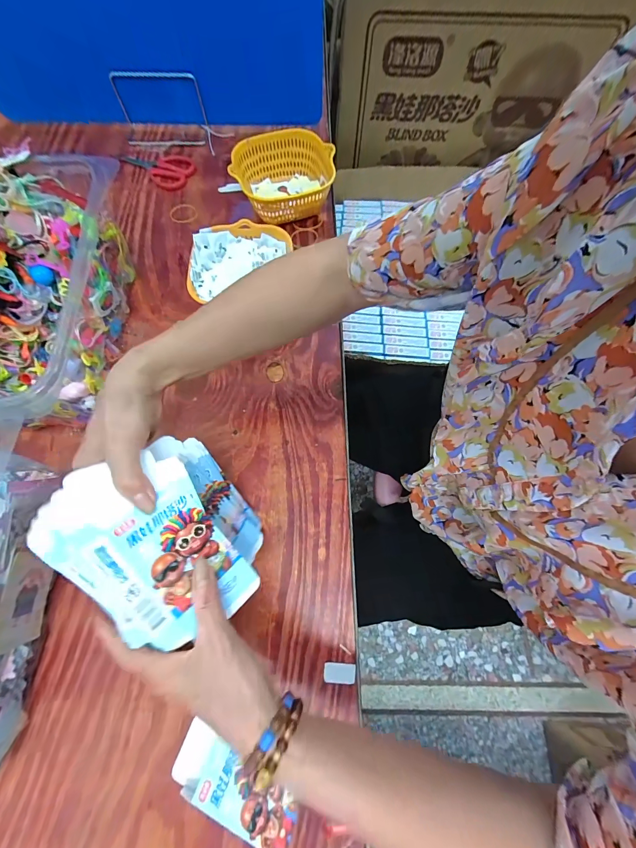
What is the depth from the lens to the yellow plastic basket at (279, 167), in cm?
51.2
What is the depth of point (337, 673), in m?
0.330
